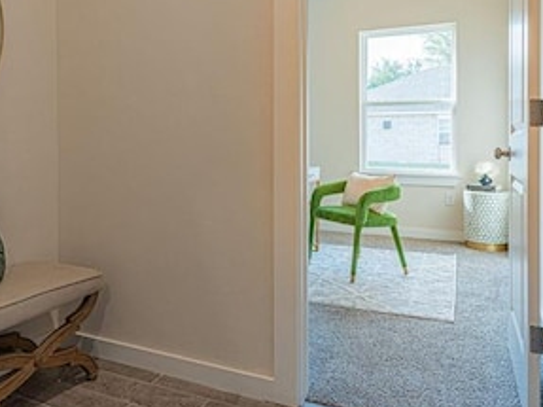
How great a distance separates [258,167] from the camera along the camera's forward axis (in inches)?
73.1

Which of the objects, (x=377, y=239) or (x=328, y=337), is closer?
(x=328, y=337)

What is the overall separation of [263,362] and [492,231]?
3.17 m

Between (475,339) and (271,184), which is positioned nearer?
(271,184)

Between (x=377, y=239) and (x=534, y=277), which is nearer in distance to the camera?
(x=534, y=277)

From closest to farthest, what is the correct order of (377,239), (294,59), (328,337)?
(294,59)
(328,337)
(377,239)

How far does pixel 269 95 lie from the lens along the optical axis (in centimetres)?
180

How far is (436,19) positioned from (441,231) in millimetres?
2014

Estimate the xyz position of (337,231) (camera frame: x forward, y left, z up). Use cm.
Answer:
(511, -62, -25)

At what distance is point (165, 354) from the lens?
2103 mm

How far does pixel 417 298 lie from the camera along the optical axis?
323 centimetres

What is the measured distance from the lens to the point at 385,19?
4862 mm

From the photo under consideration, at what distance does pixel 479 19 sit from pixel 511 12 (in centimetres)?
253

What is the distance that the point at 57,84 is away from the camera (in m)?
2.13

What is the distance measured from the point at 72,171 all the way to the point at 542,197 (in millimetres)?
1846

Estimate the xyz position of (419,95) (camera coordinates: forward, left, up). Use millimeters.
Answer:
(4958, -1421, 1102)

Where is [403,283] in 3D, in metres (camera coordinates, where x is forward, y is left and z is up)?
(3.54, -0.86, -0.51)

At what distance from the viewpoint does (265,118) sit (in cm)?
182

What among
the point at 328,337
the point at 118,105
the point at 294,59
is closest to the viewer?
the point at 294,59

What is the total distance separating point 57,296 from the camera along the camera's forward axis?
1711 millimetres

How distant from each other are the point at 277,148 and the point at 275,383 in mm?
873

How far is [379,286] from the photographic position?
3435 mm

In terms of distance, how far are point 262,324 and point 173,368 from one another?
1.51 feet
